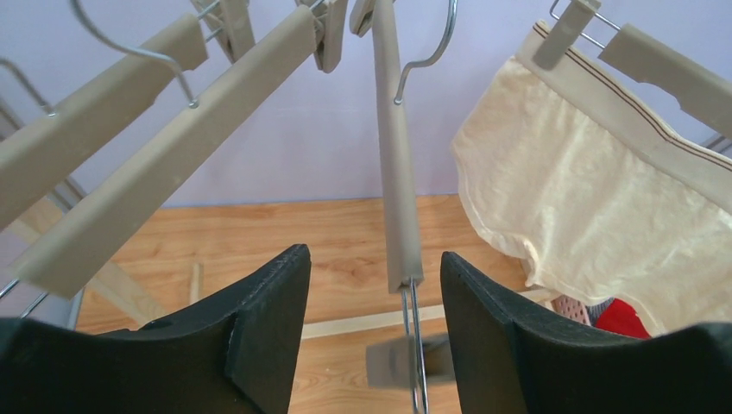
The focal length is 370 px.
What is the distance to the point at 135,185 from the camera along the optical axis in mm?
151

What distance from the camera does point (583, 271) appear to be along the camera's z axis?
41.3 centimetres

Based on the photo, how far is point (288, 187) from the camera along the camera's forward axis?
2.211 ft

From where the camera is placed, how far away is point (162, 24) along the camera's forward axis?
394 millimetres

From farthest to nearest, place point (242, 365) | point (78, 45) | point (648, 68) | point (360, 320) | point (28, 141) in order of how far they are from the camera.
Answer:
point (360, 320), point (78, 45), point (648, 68), point (28, 141), point (242, 365)

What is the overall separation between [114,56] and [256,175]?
26.2 cm

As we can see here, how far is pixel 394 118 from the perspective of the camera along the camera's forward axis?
194 mm

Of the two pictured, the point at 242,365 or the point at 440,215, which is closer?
the point at 242,365

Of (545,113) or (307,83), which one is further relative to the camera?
(307,83)

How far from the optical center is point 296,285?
5.33 inches

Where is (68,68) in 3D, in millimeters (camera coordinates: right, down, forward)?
(-343, -161, 415)

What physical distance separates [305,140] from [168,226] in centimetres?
29.6

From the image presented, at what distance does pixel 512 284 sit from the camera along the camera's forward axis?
0.700 metres

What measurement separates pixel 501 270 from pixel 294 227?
40.1 centimetres

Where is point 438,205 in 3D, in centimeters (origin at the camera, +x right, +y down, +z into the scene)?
(13.4, -1.1, 76.6)

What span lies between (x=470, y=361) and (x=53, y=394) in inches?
3.56

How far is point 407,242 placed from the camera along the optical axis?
0.167 metres
